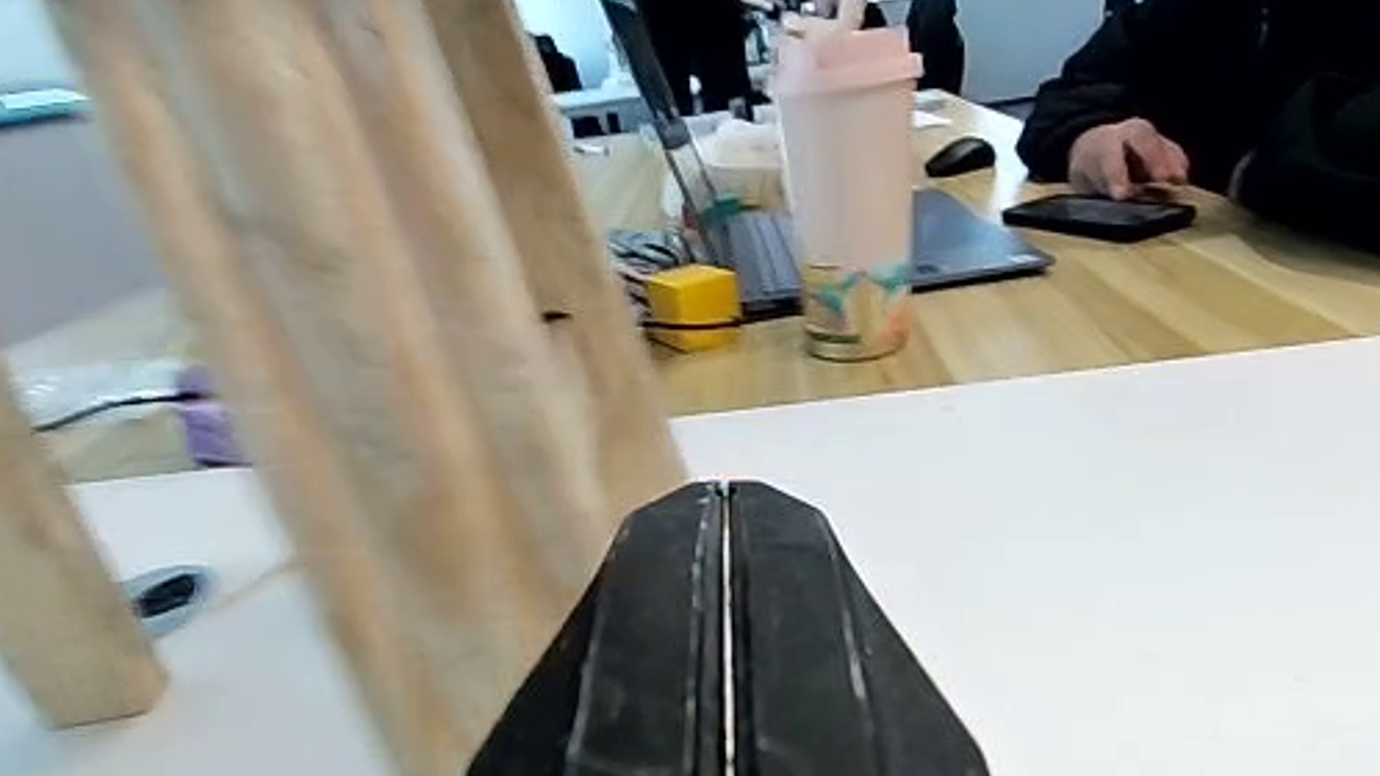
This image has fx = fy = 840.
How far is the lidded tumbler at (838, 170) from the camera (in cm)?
49.9
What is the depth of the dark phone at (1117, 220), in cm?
71.0
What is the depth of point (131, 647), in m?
0.289
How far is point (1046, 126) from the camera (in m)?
0.882
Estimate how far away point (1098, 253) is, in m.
0.665
